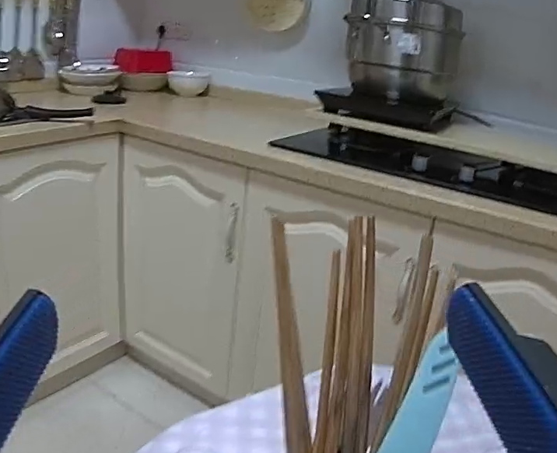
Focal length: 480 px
<question>For this image, determine the depth of the surface at [488, 422]. Use a full sentence.</question>
<answer>In this image, the depth of the surface at [488, 422] is roughly 0.42m.</answer>
<question>For this image, determine the depth of the surface at [222, 10]. Use a full sentence.</question>
<answer>In this image, the depth of the surface at [222, 10] is roughly 1.59m.</answer>
<question>For this image, determine the depth of the surface at [109, 213]. Use a full sentence.</question>
<answer>In this image, the depth of the surface at [109, 213] is roughly 1.25m.</answer>
<question>For this image, determine the depth of the surface at [117, 300]. Use a full sentence.</question>
<answer>In this image, the depth of the surface at [117, 300] is roughly 1.38m.</answer>
<question>For this image, determine the depth of the surface at [354, 149]. Use a full sentence.</question>
<answer>In this image, the depth of the surface at [354, 149] is roughly 1.07m.</answer>
